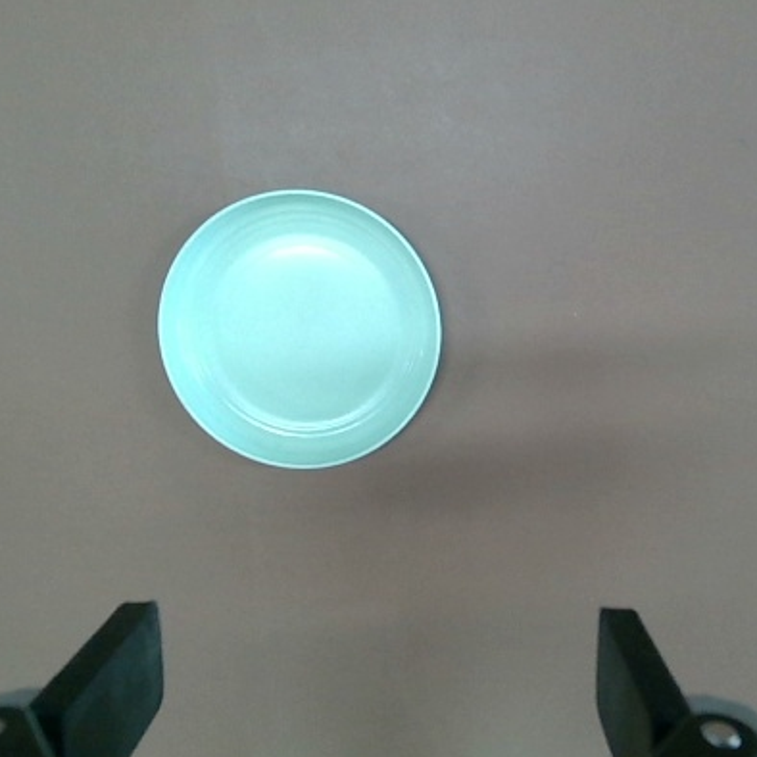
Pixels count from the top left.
1. Can you estimate how wide the green plate at (298, 327) actually is?
7.8 inches.
